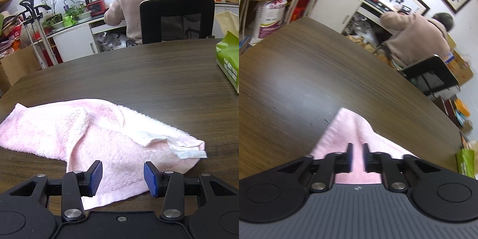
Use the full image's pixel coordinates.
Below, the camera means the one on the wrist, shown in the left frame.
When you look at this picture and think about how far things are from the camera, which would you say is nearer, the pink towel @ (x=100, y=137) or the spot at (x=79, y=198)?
the spot at (x=79, y=198)
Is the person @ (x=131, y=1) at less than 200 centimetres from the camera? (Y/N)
Y
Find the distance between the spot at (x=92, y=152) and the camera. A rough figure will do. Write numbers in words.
twenty-two centimetres
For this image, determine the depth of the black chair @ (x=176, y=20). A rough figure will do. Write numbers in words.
seventy-six centimetres
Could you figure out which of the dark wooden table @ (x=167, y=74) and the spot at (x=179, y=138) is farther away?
the dark wooden table @ (x=167, y=74)
